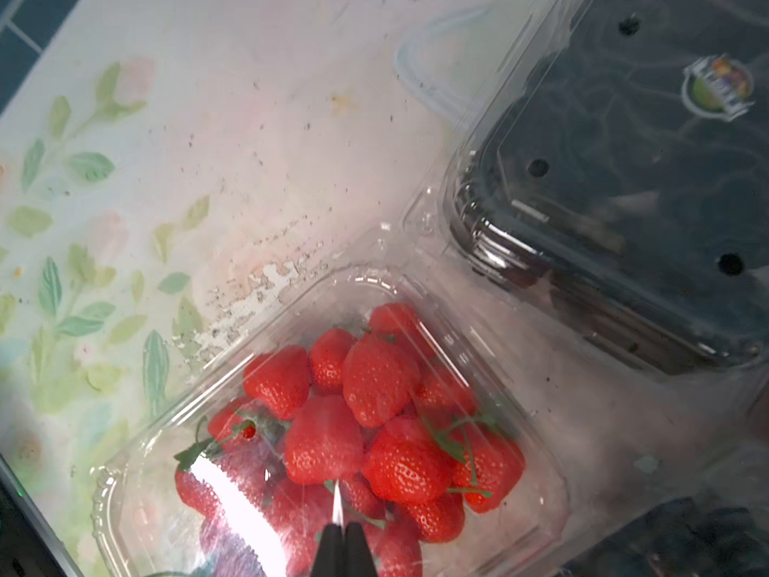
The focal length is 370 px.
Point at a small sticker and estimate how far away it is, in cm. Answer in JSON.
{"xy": [719, 81], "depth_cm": 13.7}
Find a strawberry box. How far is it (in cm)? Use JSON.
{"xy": [360, 394], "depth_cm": 18.0}
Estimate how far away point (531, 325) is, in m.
0.223
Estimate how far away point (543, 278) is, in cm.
16.3
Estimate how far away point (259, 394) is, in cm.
20.5
